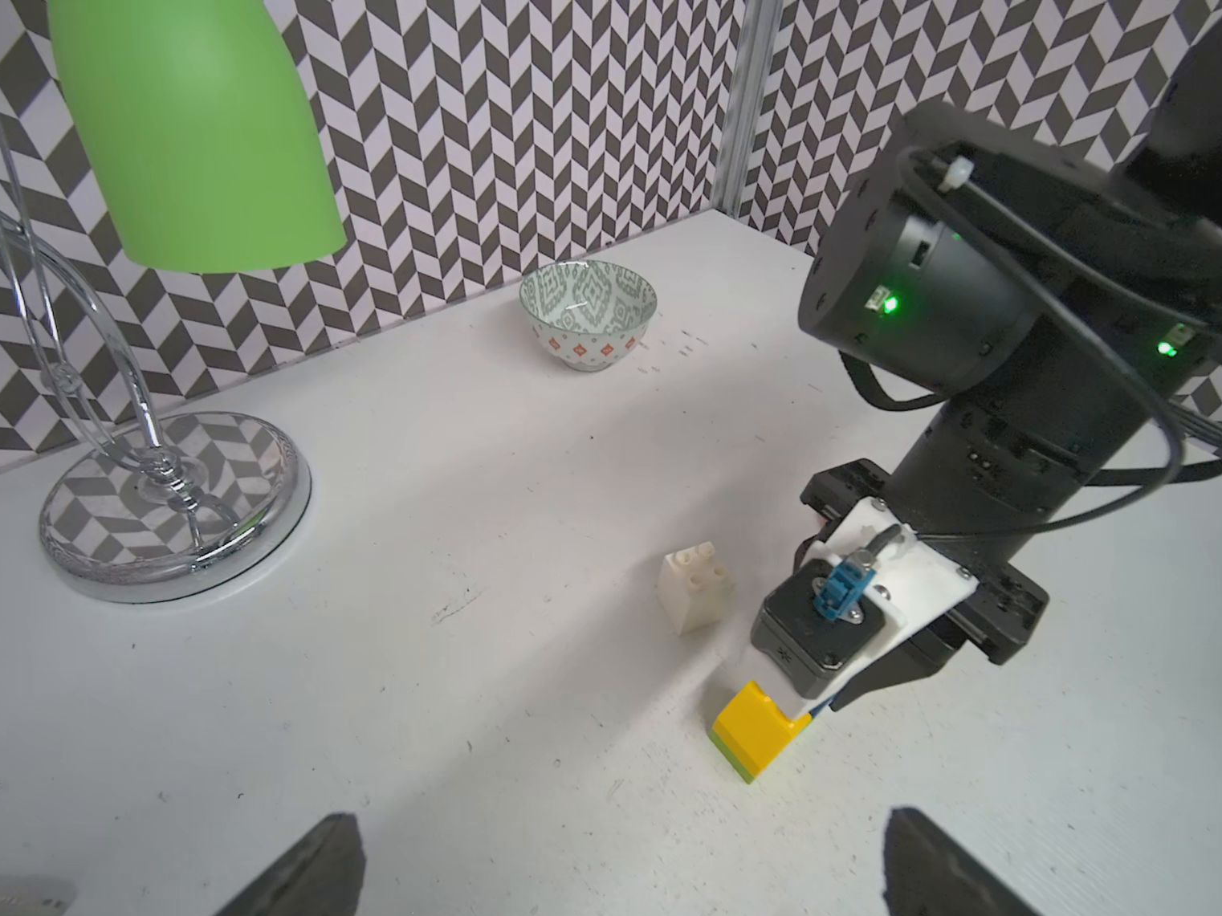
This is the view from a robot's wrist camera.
[request] More than 10 cm wide: is that true of the white brick? (yes/no)
[reply] No
